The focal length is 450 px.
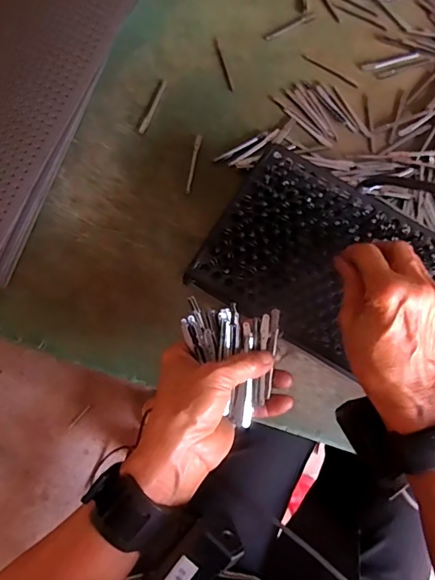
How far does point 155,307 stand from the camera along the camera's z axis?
17.21 inches

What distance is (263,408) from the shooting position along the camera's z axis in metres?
0.338

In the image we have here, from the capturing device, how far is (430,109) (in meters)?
0.483

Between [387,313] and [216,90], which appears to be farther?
[216,90]

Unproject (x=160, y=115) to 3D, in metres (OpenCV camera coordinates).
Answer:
(-0.061, -0.188, 0.484)

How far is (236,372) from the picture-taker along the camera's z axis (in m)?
0.310

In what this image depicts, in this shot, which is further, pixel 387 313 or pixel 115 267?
pixel 115 267

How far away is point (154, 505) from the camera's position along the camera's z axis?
27.9cm

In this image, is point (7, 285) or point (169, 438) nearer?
point (169, 438)

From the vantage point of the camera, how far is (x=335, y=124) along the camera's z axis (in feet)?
1.589

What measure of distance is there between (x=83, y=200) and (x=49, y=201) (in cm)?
3.4

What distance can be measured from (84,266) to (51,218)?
63 mm

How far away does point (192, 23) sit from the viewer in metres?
0.512

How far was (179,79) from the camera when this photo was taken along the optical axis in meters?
0.494

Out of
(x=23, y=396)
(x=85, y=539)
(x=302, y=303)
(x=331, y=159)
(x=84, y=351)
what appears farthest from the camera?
(x=23, y=396)

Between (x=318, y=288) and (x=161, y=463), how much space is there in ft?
0.610

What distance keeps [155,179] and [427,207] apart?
0.923 ft

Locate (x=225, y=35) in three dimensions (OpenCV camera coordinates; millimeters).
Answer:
(9, -289, 510)

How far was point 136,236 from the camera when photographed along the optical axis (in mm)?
455

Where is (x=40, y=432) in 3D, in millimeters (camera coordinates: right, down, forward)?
(-385, 310, 979)

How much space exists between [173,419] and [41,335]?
202 mm

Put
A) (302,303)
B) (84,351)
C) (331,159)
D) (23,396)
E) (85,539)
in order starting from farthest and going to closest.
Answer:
(23,396) > (331,159) > (84,351) > (302,303) > (85,539)

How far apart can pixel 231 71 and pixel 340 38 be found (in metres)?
0.129
